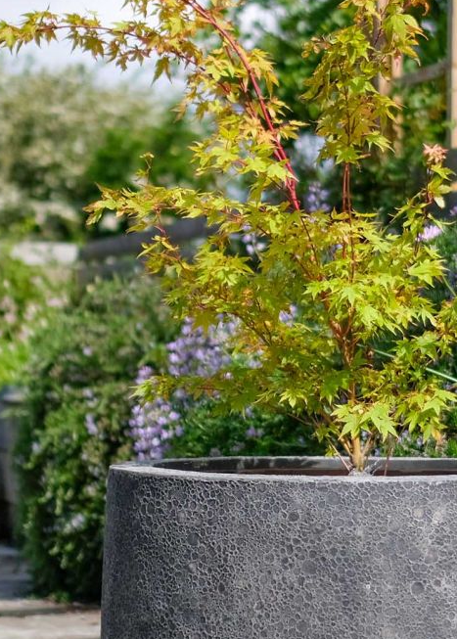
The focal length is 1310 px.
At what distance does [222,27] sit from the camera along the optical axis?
8.21 ft

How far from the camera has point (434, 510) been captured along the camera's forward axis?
1.99m

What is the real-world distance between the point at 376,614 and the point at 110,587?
507 millimetres

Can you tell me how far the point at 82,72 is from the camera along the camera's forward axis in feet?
55.5

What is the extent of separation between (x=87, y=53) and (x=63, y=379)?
8.56ft

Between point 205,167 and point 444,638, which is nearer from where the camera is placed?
point 444,638

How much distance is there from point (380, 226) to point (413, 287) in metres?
0.23

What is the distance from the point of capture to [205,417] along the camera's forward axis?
4161 mm

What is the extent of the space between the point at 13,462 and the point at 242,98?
10.1ft

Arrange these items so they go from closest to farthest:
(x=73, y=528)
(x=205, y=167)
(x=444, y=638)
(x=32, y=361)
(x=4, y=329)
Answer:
(x=444, y=638) → (x=205, y=167) → (x=73, y=528) → (x=32, y=361) → (x=4, y=329)

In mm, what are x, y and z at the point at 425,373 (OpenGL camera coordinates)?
(507, -139, -3367)

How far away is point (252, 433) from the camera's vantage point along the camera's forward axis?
12.9ft

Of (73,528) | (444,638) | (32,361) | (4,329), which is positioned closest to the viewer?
(444,638)

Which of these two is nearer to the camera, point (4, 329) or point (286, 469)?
point (286, 469)

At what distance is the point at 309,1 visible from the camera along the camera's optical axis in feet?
29.2

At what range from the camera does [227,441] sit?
4005 millimetres

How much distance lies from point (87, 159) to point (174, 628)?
1472 centimetres

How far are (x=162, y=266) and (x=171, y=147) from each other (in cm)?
1390

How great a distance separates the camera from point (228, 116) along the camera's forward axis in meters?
2.42

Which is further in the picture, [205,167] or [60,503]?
[60,503]

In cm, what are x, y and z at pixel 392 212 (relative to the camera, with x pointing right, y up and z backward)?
(61, 40, -487)

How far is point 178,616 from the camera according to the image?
6.79ft

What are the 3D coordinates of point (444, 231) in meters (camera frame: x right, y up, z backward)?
(0.64, 0.26, -3.86)
